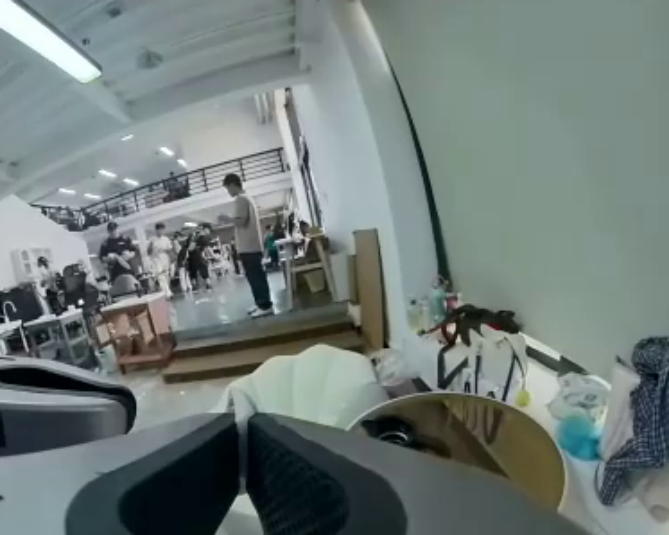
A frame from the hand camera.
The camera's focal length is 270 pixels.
i need the depth for pixel 304,33
Options: 0.74 m | 1.20 m | 1.95 m | 3.17 m
Answer: 1.95 m
I need to know which is nearer the camera, pixel 352,275 or the teapot located at 397,435.
Options: pixel 352,275 | the teapot located at 397,435
Answer: the teapot located at 397,435
Give me the depth of pixel 413,241.
Options: 2.48 m | 1.66 m
Answer: 1.66 m
